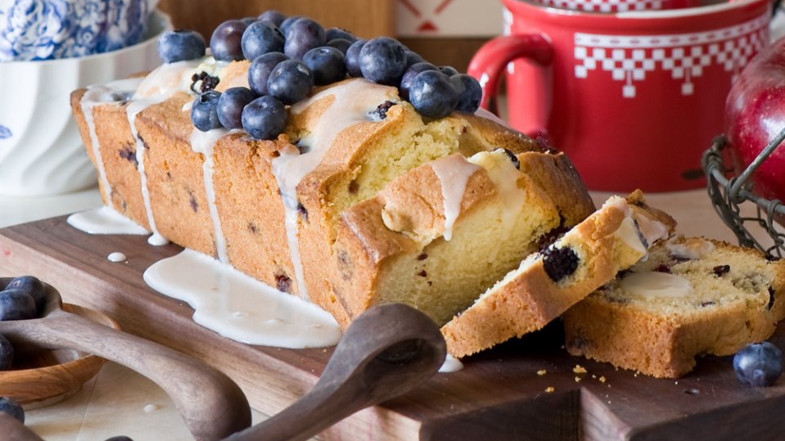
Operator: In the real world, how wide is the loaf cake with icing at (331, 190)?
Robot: Approximately 3.3 inches.
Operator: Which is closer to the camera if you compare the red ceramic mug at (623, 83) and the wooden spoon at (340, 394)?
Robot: That's the wooden spoon.
